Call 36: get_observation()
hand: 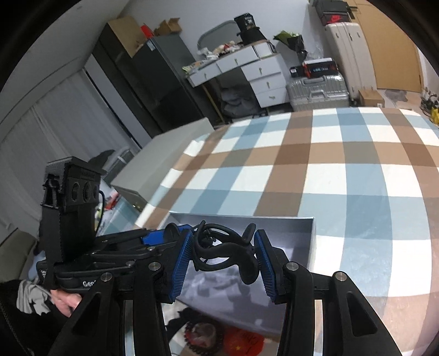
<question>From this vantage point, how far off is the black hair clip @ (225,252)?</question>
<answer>~94 mm</answer>
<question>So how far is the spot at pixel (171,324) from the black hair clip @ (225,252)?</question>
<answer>~156 mm</answer>
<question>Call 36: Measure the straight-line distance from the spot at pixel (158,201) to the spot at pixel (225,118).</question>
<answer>~1744 mm</answer>
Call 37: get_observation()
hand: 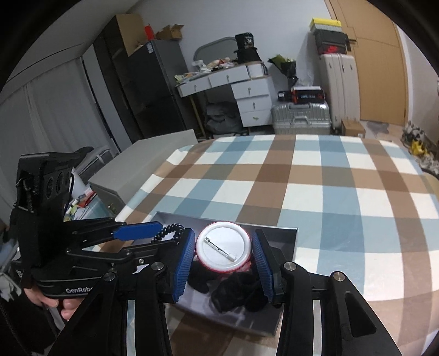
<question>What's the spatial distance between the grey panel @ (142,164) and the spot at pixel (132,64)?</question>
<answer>~2009 mm</answer>
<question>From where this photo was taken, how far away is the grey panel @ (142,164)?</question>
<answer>~451 mm</answer>
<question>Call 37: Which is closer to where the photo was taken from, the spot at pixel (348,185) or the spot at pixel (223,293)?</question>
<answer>The spot at pixel (223,293)</answer>
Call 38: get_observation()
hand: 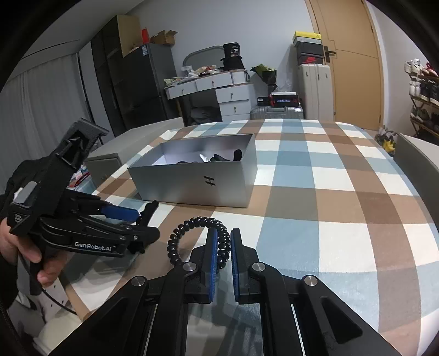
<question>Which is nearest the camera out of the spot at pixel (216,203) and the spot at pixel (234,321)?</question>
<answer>The spot at pixel (234,321)</answer>
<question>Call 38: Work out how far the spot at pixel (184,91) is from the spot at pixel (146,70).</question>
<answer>~614 mm</answer>
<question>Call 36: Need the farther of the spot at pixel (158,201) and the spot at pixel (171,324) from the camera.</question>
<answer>The spot at pixel (158,201)</answer>
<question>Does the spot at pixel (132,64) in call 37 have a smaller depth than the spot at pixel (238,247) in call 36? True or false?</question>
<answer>False</answer>
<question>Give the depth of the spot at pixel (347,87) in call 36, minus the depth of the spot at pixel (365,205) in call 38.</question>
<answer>725 mm</answer>
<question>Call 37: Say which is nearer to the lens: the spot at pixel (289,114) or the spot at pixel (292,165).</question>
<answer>The spot at pixel (292,165)</answer>
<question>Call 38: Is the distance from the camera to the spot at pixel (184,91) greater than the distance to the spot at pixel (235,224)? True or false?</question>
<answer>True</answer>
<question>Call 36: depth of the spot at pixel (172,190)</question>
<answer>~398 mm</answer>
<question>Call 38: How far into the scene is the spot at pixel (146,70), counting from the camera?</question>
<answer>~1497 mm</answer>
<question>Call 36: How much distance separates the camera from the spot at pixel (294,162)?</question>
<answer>~268 mm</answer>
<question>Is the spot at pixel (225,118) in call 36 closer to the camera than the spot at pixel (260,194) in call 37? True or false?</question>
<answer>False</answer>
